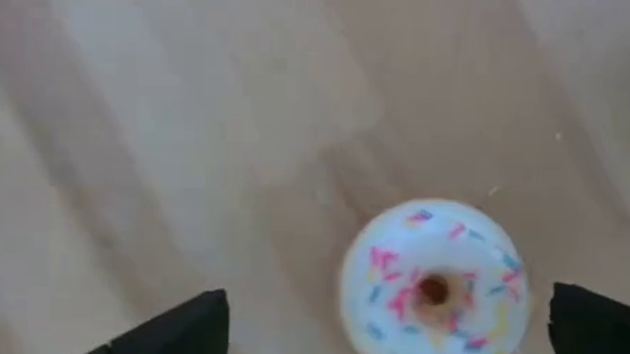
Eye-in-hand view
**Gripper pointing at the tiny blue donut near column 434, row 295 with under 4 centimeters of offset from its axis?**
yes

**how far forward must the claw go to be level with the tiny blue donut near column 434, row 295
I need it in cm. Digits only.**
0.9

